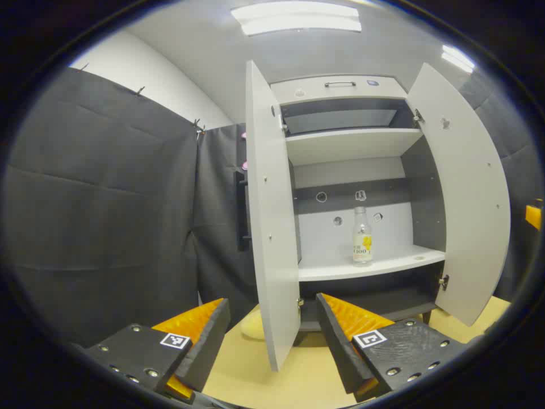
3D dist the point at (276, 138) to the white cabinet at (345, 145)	31.5 cm
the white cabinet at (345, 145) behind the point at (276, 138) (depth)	17.5 cm
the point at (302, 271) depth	52.4 cm
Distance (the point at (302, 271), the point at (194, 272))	76.8 cm
